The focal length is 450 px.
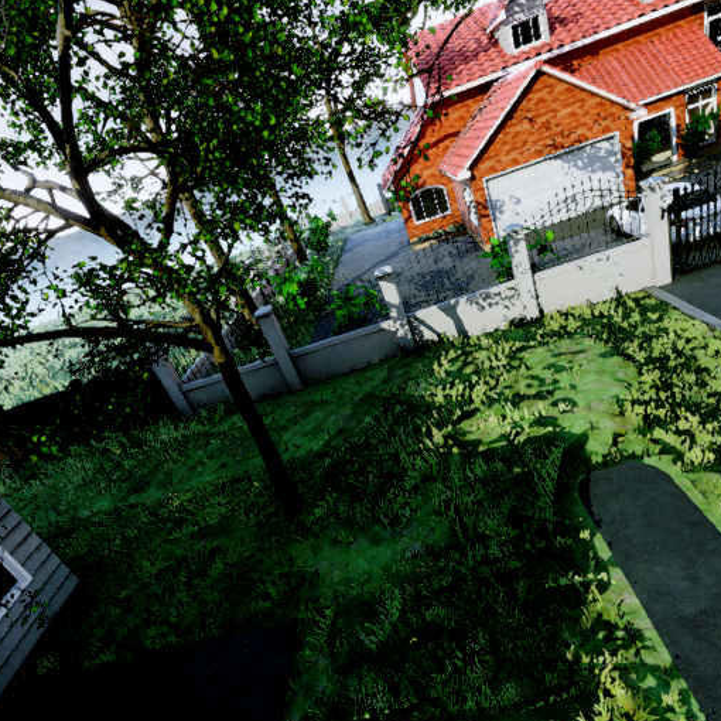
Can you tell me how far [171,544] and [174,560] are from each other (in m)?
0.47

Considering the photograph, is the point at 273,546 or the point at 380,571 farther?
the point at 273,546

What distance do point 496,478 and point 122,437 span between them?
37.1 feet

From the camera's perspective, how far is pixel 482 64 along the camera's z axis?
2091cm

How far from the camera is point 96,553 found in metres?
8.67

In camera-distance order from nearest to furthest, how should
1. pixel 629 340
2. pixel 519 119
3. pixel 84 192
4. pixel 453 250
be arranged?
pixel 84 192 → pixel 629 340 → pixel 519 119 → pixel 453 250

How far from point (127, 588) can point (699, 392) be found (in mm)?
9977

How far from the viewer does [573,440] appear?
706cm

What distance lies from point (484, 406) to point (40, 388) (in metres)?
21.0

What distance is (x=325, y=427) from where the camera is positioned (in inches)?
397

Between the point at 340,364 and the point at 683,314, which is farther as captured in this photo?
the point at 340,364

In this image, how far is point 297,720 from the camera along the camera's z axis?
4858mm

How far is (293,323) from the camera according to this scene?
1939 cm

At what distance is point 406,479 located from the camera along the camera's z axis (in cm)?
727

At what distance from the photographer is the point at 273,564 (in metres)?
6.94

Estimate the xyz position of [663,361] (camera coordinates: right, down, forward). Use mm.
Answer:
(5675, 18, 8110)

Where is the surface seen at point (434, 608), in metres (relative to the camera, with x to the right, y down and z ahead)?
(0.93, 3.06, 5.47)

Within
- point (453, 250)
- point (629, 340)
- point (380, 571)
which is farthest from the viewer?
point (453, 250)

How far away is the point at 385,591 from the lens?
585 centimetres

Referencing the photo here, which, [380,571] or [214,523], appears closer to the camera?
[380,571]

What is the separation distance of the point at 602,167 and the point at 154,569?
19.2 m

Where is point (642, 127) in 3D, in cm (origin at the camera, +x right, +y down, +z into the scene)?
(1687, -1385, 2625)

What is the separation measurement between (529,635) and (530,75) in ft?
56.6
